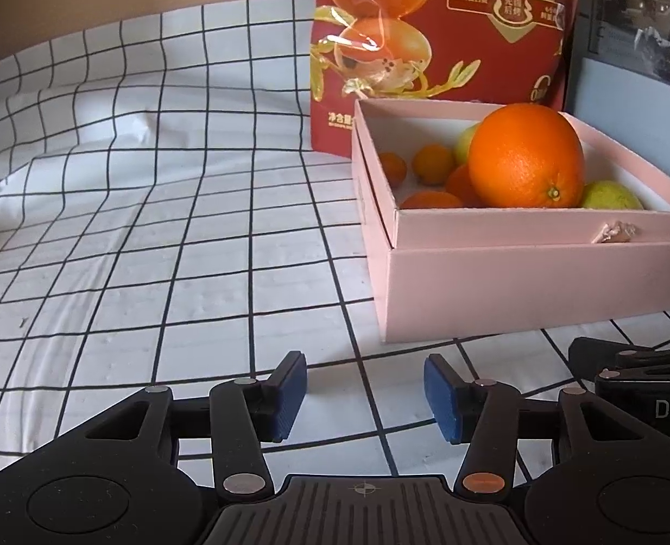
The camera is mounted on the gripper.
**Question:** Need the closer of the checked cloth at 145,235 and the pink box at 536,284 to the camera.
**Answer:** The pink box.

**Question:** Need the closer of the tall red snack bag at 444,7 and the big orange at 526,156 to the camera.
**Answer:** The big orange.

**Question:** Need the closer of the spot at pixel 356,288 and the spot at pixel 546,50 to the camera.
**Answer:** The spot at pixel 356,288.

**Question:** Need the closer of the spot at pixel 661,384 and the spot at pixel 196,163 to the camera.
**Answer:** The spot at pixel 661,384.

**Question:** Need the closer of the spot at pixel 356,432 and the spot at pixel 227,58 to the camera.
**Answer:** The spot at pixel 356,432.

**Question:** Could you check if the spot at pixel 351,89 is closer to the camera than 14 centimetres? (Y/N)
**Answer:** N.

